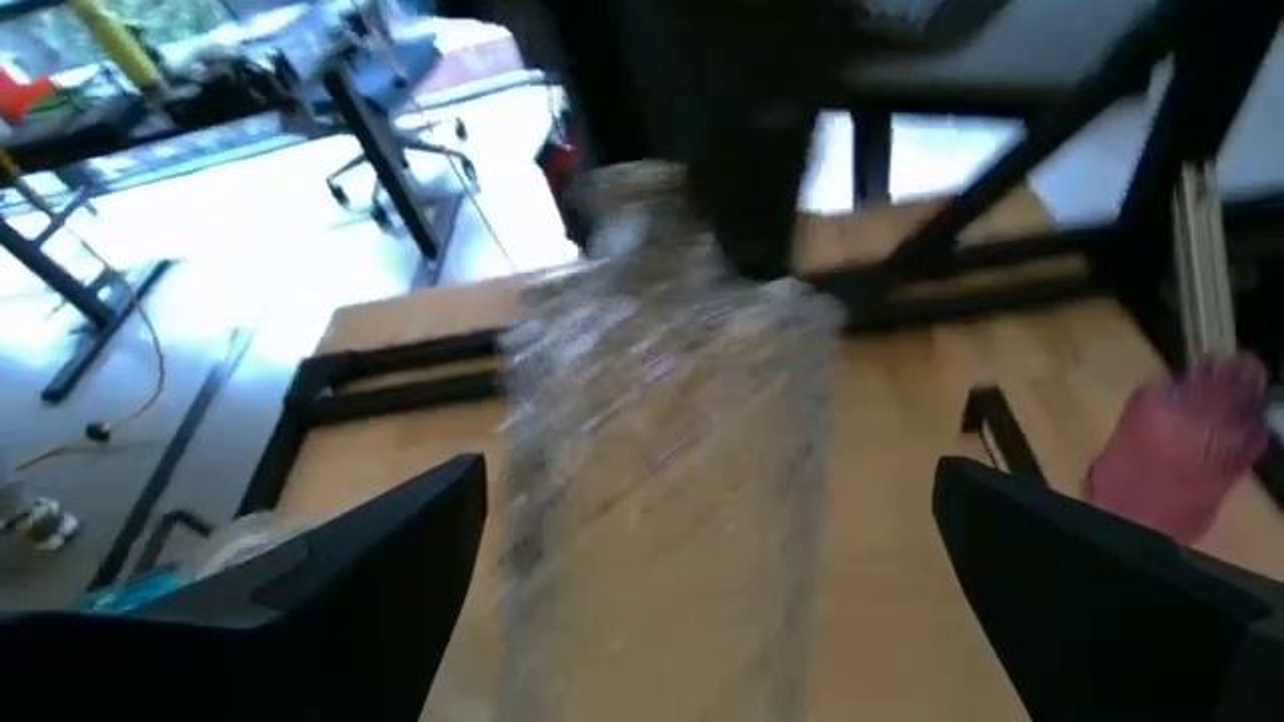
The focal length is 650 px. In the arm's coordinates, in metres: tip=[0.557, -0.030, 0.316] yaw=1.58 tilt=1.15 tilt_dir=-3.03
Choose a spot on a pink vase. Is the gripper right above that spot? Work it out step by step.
Pink vase: pixel (1188, 440)
Spot straight below the gripper: (708, 483)
Offset right in the picture ≈ 0.233 m
Offset up in the picture ≈ 0.155 m
Picture right, in the arm's axes = (cos(yaw), sin(yaw)) = (cos(1.58), sin(1.58)) = (-0.009, 1.000)
Picture up, in the arm's axes = (-sin(yaw), cos(yaw)) = (-1.000, -0.009)
Move = offset right · picture right + offset up · picture up = 0.233 · (-0.009, 1.000) + 0.155 · (-1.000, -0.009) = (-0.157, 0.232) m
New position = tip + move = (0.557, -0.030) + (-0.157, 0.232) = (0.400, 0.202) m
Length of the move = √((-0.157)² + 0.232²) = 0.280 m
Lined up (within 0.02 m)? 0.280 ≥ 0.02, so no
